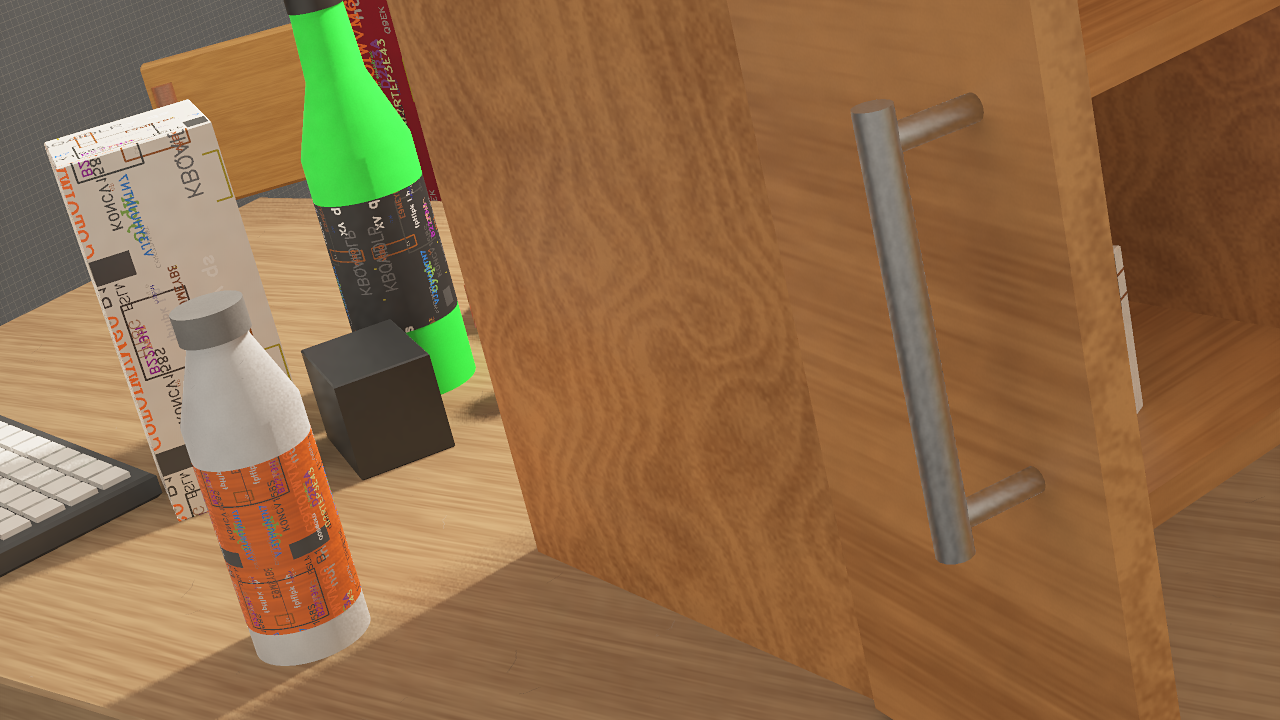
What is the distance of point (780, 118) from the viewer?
1.931 feet

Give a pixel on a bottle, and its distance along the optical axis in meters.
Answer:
[373, 196], 1.019 meters

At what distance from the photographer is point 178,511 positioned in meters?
0.979

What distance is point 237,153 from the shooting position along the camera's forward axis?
8.622ft

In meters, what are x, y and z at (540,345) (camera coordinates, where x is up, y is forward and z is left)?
(0.006, 0.784, 0.040)

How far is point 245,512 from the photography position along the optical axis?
78.8 cm

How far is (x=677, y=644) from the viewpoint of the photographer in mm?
759

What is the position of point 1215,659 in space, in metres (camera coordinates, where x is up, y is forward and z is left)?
(-0.102, 0.669, -0.196)

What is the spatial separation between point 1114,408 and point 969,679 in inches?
5.52

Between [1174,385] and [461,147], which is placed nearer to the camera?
[461,147]

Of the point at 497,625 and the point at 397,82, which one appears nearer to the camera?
the point at 497,625

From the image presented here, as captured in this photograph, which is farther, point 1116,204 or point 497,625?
point 1116,204

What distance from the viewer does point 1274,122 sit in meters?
0.823

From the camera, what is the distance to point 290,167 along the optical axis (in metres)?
2.652

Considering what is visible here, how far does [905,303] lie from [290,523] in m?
0.370

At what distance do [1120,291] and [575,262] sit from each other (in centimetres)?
22.8

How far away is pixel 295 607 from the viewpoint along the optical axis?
804 mm

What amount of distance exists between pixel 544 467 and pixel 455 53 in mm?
182
